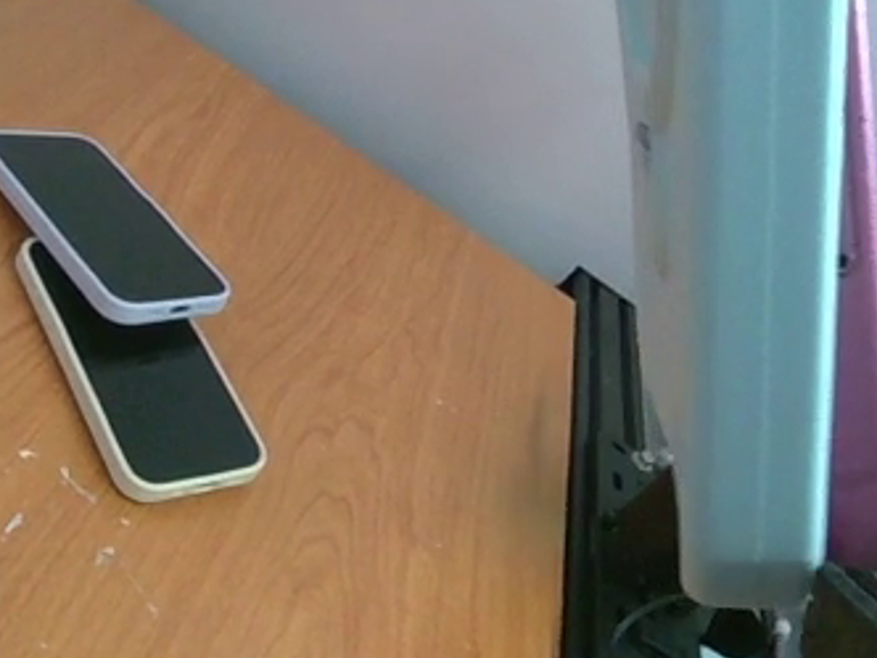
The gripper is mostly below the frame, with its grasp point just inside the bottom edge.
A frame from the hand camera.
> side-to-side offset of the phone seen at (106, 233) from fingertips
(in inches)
It comes to 5.0 inches left.
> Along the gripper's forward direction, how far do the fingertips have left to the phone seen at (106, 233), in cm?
About 39.6 centimetres, forward only.
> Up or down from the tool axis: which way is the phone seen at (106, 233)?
Move down.
